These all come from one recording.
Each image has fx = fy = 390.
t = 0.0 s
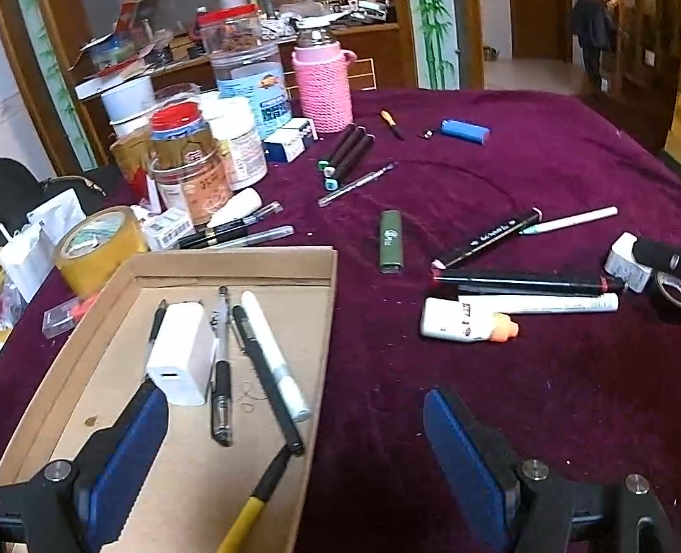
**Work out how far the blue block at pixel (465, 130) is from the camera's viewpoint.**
about 522 millimetres

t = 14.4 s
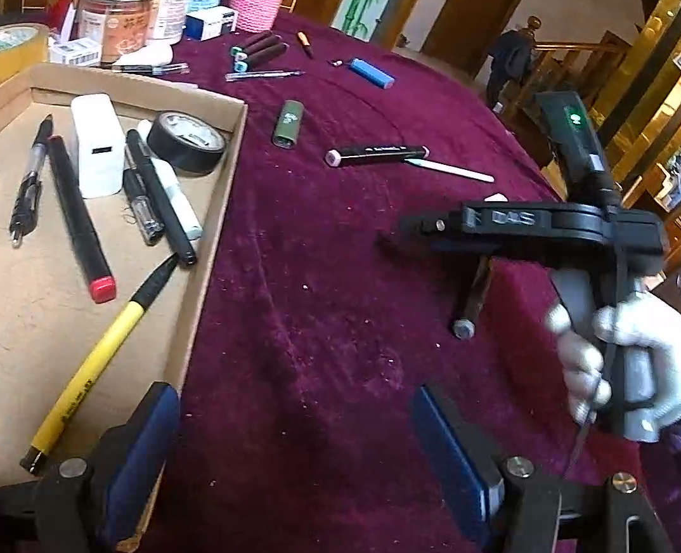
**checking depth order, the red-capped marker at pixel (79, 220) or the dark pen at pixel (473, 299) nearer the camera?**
the red-capped marker

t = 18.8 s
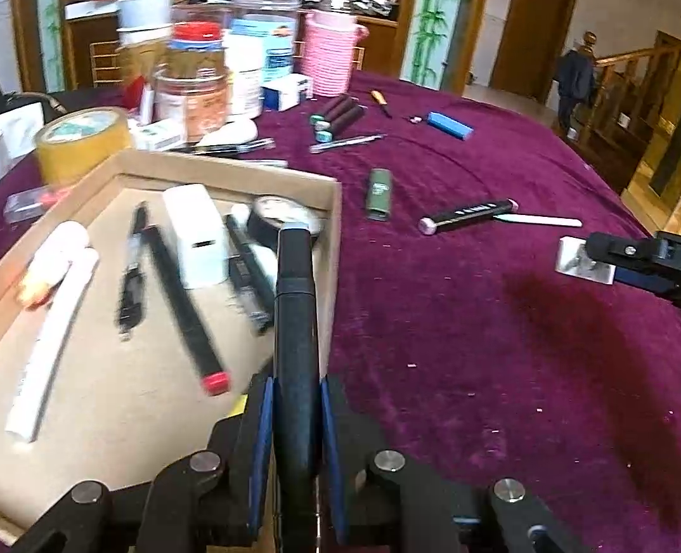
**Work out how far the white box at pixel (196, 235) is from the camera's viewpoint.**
about 220 millimetres

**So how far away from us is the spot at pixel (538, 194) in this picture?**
about 475 millimetres

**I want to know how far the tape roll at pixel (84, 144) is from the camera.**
about 291 millimetres

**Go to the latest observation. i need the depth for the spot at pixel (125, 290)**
about 218 millimetres

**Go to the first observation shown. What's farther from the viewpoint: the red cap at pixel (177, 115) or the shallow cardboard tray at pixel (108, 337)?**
the red cap

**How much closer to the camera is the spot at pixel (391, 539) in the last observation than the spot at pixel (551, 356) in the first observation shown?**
190 millimetres

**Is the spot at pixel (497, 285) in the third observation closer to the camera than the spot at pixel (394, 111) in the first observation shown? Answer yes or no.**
yes

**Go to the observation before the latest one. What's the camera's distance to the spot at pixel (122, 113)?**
about 268 millimetres

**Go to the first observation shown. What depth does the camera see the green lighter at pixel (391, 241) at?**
about 350 millimetres

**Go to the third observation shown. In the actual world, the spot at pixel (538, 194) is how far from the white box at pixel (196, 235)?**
about 447 millimetres

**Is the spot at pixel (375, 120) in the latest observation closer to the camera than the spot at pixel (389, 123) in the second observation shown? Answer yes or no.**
no

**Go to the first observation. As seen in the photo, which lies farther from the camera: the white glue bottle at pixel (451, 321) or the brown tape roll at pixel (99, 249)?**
the brown tape roll

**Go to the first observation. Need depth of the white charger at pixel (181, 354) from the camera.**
about 225 millimetres

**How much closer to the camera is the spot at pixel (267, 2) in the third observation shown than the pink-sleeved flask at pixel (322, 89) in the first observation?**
97 millimetres

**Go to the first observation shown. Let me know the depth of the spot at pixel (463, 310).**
about 261 millimetres

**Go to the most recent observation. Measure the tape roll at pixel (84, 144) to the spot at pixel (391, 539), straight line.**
about 379 millimetres

